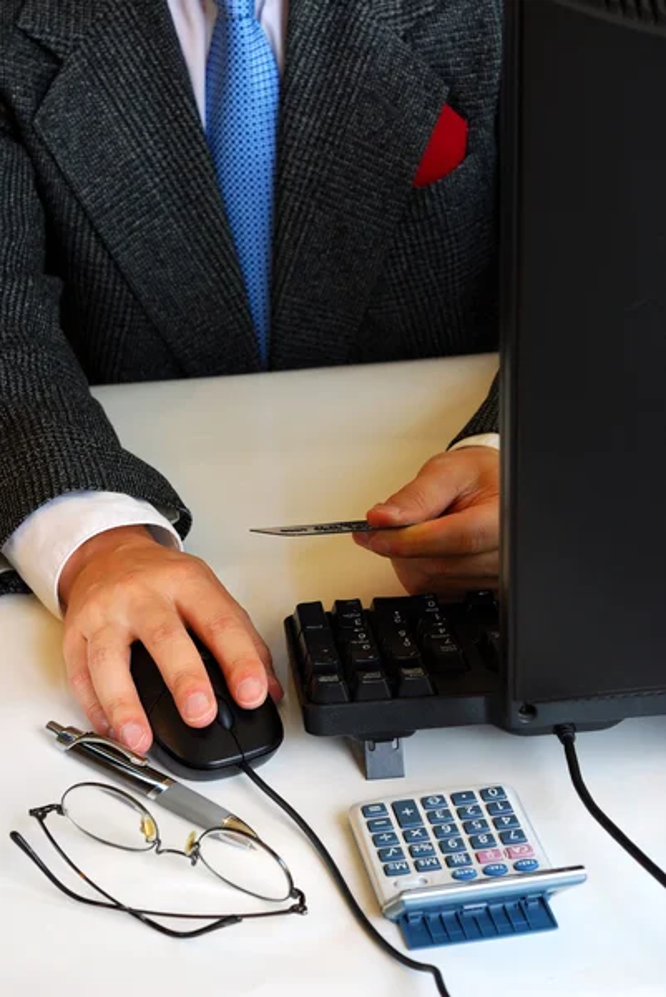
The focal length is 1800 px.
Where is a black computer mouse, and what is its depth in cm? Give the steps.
Location: (211, 738)
Opposite edges: (132, 675), (268, 758)
Apparent span = √((268 - 132)² + (758 - 675)²) = 159 px
Actual span ≈ 8.0 cm
Distance = focal length · actual span / apparent span = 1800 · 8.0 / 159 = 90.6 cm
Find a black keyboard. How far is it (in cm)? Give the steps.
Location: (394, 665)
Opposite edges: (293, 672), (499, 657)
Apparent span = √((499 - 293)² + (672 - 657)²) = 207 px
Actual span ≈ 10.4 cm
Distance = focal length · actual span / apparent span = 1800 · 10.4 / 207 = 90.4 cm
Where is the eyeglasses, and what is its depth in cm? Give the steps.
Location: (143, 836)
Opposite edges: (30, 813), (303, 896)
Apparent span = √((303 - 30)² + (896 - 813)²) = 285 px
Actual span ≈ 13.6 cm
Distance = focal length · actual span / apparent span = 1800 · 13.6 / 285 = 85.9 cm
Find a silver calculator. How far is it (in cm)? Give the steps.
Location: (459, 864)
Opposite edges: (354, 833), (583, 881)
Apparent span = √((583 - 354)² + (881 - 833)²) = 234 px
Actual span ≈ 10.7 cm
Distance = focal length · actual span / apparent span = 1800 · 10.7 / 234 = 82.3 cm
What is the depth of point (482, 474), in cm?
107.9
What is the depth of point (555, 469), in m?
0.803
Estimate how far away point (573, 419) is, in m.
0.797
